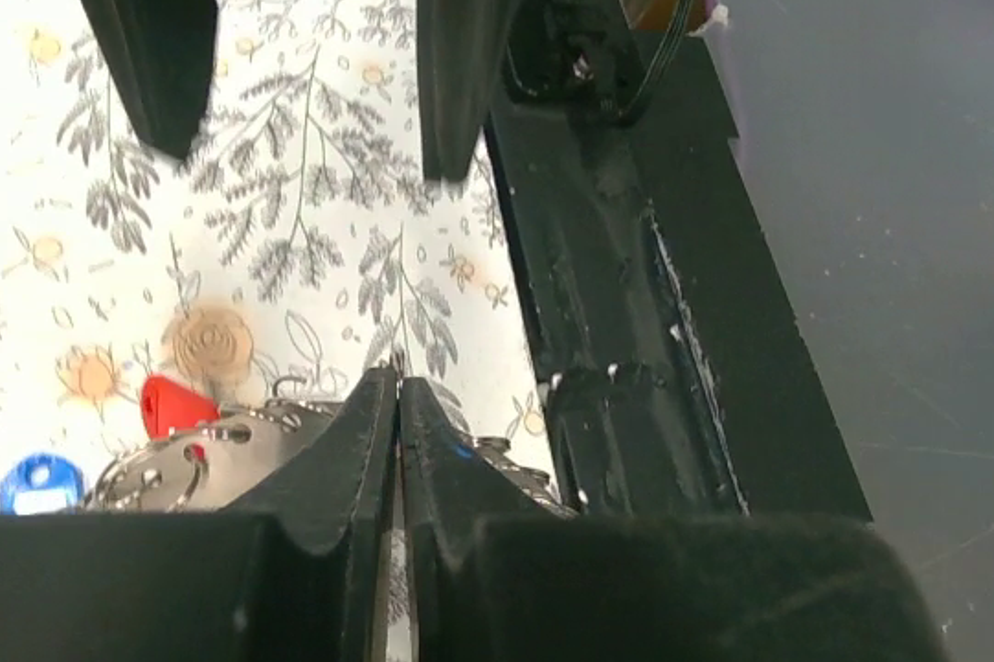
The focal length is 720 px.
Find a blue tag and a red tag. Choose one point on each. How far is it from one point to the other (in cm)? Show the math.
Blue tag: at (45, 482), depth ≈ 21.1 cm
Red tag: at (171, 409), depth ≈ 22.3 cm
Offset across the image ≈ 3.9 cm
Depth offset = 22.3 − 21.1 = 1.2 cm
Total distance = √(offset across the image² + depth offset²) = √(3.9² + 1.2²) = 4.1 cm
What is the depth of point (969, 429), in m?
0.30
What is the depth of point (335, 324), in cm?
25.5
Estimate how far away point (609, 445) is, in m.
0.26
